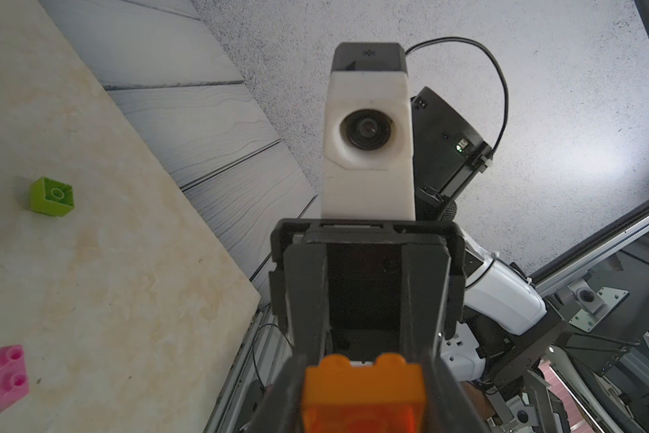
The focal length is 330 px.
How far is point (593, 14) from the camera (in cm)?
69.8
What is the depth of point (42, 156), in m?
0.410
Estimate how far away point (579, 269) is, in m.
0.785
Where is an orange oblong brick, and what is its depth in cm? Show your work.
Position in the image: (361, 404)
Opposite edges: (301, 404), (425, 404)
Size in pixels = 425 − 301 = 124 px
Actual size ≈ 2.9 cm
Distance = focal length × actual size ÷ size in pixels = 330 × 2.9 ÷ 124 = 7.7 cm
